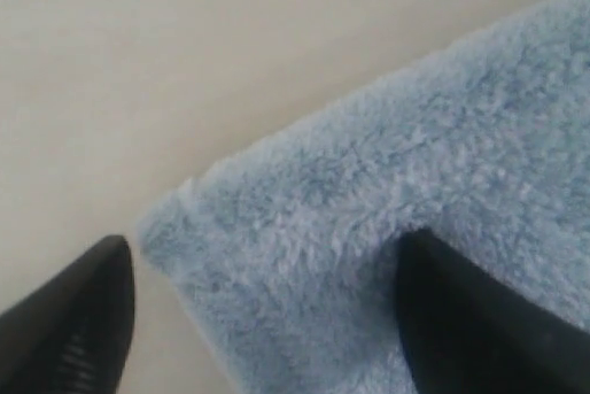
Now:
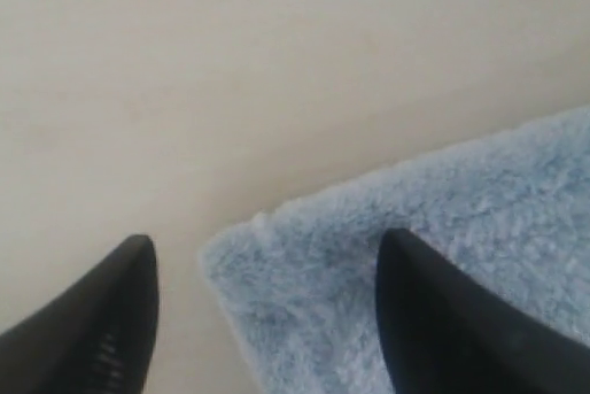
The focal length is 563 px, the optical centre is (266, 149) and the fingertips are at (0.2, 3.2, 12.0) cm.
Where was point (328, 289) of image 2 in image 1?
[267, 250]
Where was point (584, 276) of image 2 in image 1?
[542, 201]
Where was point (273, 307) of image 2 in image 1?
[213, 276]
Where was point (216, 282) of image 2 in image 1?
[148, 256]
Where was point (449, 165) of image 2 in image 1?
[376, 97]
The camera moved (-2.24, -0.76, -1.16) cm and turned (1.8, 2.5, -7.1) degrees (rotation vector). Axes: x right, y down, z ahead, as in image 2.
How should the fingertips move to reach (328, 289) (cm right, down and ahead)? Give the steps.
In image 1: (267, 250)
Lens distortion: small
Without the rotation = (267, 250) rotated by (-1.8, -2.5, 7.1) degrees = (229, 266)
Parallax in x = 229 - 328 = -99 px
Pixels from centre = 229 - 266 = -37 px
Depth = (focal length * move right - pixels from centre * move ahead) / parallax = (563 * (-2.24) - (-37) * (-1.16)) / (-99) = (-1261.12 - 42.92) / (-99) = -1304.04 / (-99) = 13.2 cm
Right of the camera = (x - centre x) * depth / focal length = (328 - 266) * 13.2 / 563 = 1.5 cm
Down from the camera = (y - centre y) * depth / focal length = (289 - 149) * 13.2 / 563 = 3.3 cm
From the fingertips = (right, down, depth) - fingertips = (1.5, 3.3, 13.2) - (0.2, 3.2, 12.0) = (1.3, 0.1, 1.2) cm
If I closed now, would that point be between the fingertips? maybe
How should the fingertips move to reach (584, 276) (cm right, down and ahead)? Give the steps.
In image 1: (542, 201)
Lens distortion: small
Without the rotation = (542, 201) rotated by (-1.8, -2.5, 7.1) degrees = (504, 249)
Parallax in x = 504 - 584 = -80 px
Pixels from centre = 504 - 266 = 238 px
Depth = (focal length * move right - pixels from centre * move ahead) / parallax = (563 * (-2.24) - 238 * (-1.16)) / (-80) = (-1261.12 - (-276.08)) / (-80) = -985.04 / (-80) = 12.3 cm
Right of the camera = (x - centre x) * depth / focal length = (584 - 266) * 12.3 / 563 = 6.9 cm
Down from the camera = (y - centre y) * depth / focal length = (276 - 149) * 12.3 / 563 = 2.8 cm
From the fingertips = (right, down, depth) - fingertips = (6.9, 2.8, 12.3) - (0.2, 3.2, 12.0) = (6.7, -0.4, 0.3) cm
If I closed now, would that point be between the fingertips? no
